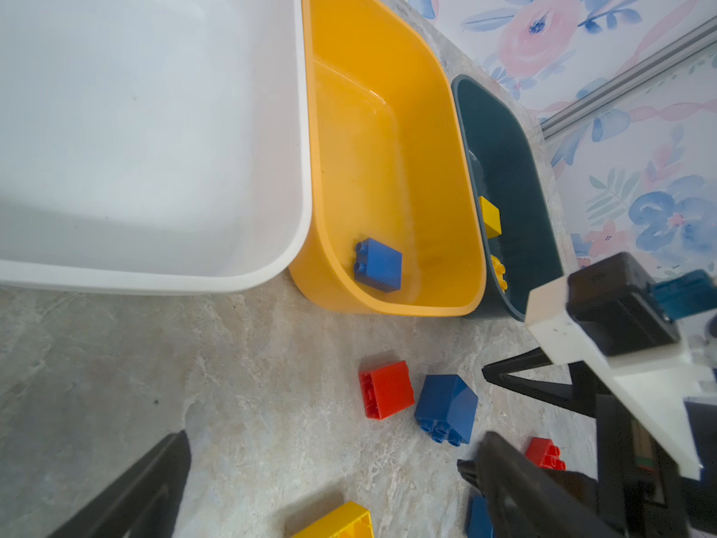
With x growing to the right, is centre_x minus the square yellow lego at (x=493, y=214)'s x less than zero?
Answer:
Yes
Under the rule 'ignore the square yellow lego at (x=493, y=214) unless it is the farther of it and the blue lego at (x=445, y=411) from the lens', is the square yellow lego at (x=493, y=214) ignored?
Answer:
No
